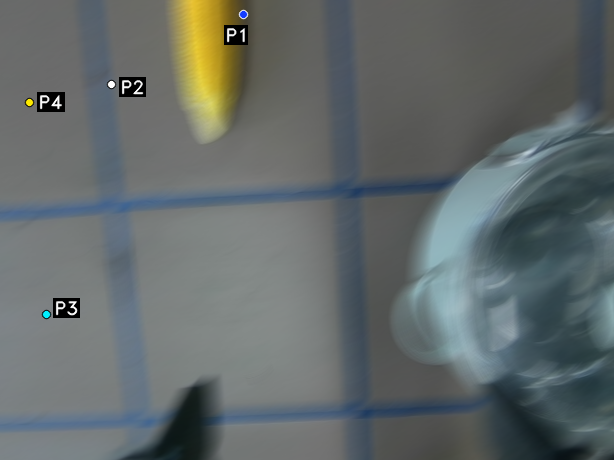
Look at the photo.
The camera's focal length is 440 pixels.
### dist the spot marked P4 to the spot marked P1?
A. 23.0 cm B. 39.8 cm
A. 23.0 cm

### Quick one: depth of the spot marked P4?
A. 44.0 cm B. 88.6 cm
A. 44.0 cm

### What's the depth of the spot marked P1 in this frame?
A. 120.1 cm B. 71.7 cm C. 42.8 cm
C. 42.8 cm

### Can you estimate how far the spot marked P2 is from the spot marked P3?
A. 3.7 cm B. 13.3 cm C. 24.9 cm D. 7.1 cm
C. 24.9 cm

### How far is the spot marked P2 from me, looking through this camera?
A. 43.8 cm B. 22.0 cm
A. 43.8 cm

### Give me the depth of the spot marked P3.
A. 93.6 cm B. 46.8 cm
B. 46.8 cm

